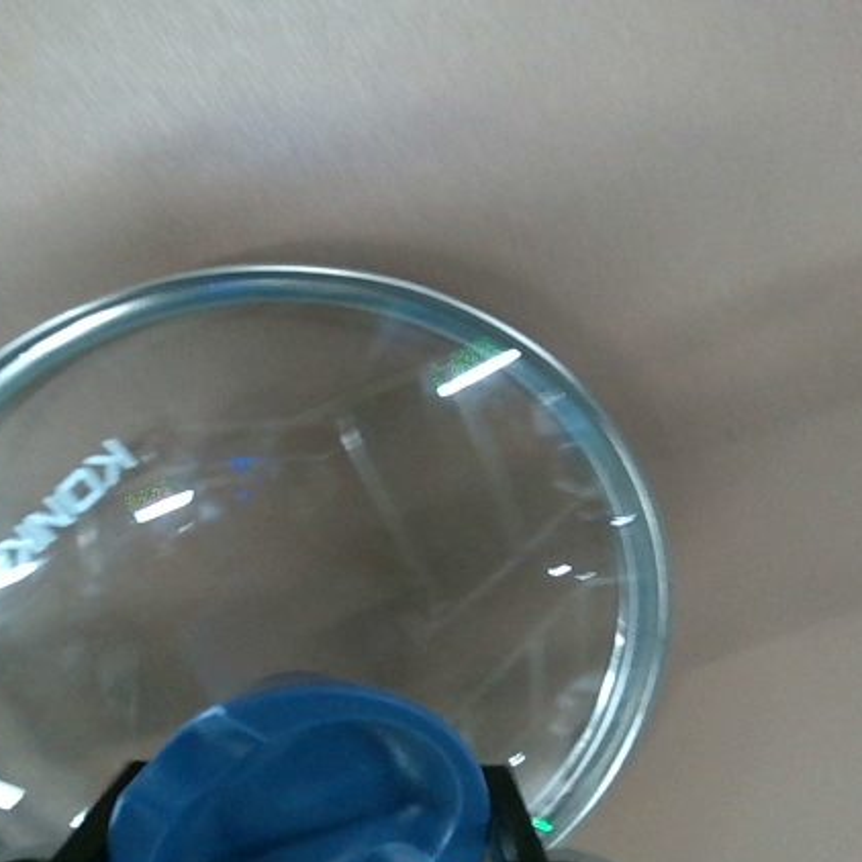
how far do my fingers have to go to hit the lid at (227, 479), each way
A. left 1.9 cm, up 6.6 cm, forward 0.5 cm
B. left 1.9 cm, down 6.6 cm, forward 0.5 cm
=> A
